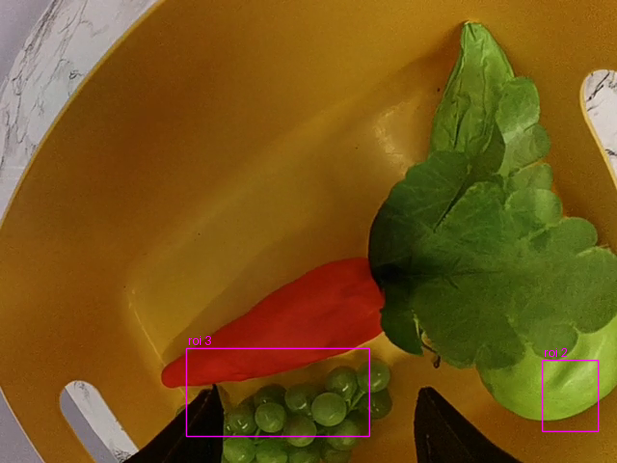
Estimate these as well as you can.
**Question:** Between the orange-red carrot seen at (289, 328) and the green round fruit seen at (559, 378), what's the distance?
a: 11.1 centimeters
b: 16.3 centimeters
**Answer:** a

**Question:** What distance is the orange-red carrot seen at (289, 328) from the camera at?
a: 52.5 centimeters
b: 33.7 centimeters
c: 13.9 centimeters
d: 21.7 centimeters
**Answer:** c

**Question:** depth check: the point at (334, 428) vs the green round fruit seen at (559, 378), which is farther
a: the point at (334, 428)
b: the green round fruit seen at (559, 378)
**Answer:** a

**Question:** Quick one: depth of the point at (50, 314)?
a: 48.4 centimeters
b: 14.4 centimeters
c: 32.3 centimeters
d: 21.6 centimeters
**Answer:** b

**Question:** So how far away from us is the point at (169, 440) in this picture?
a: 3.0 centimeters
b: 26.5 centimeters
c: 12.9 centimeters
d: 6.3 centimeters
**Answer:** d

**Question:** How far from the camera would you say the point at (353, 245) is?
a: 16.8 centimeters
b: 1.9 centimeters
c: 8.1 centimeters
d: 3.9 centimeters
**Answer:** a

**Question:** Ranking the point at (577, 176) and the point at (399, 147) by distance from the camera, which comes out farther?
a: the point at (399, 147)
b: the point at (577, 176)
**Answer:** a

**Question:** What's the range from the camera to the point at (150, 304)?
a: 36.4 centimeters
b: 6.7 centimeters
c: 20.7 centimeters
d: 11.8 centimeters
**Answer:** c

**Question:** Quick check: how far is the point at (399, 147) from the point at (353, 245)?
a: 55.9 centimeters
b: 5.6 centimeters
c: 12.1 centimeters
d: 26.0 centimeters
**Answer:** b

